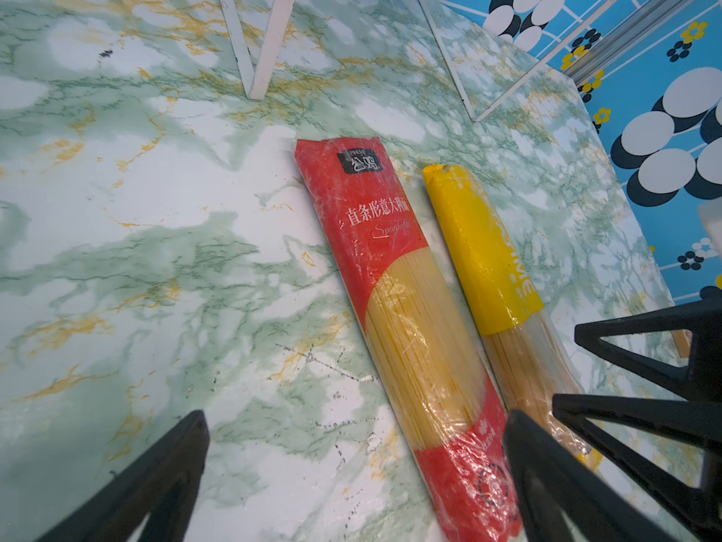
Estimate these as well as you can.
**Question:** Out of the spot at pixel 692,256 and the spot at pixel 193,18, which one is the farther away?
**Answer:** spot at pixel 692,256

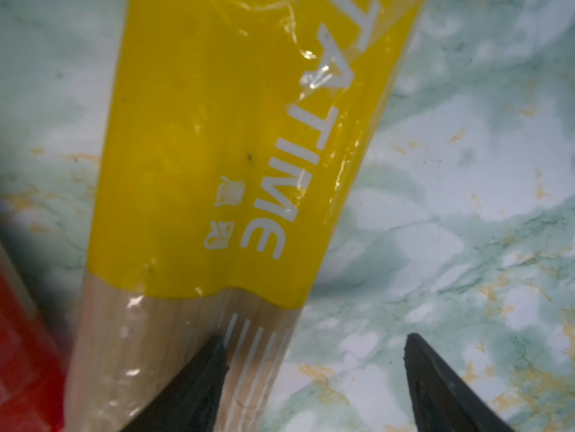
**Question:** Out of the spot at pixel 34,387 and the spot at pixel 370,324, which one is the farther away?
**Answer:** spot at pixel 370,324

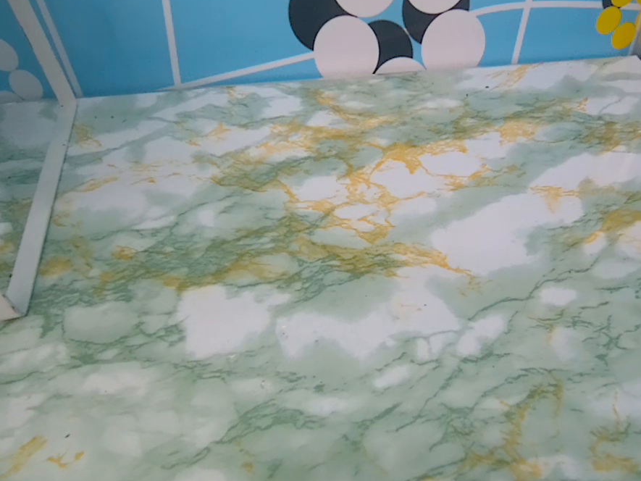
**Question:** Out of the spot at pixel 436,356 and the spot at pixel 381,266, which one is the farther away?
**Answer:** spot at pixel 381,266

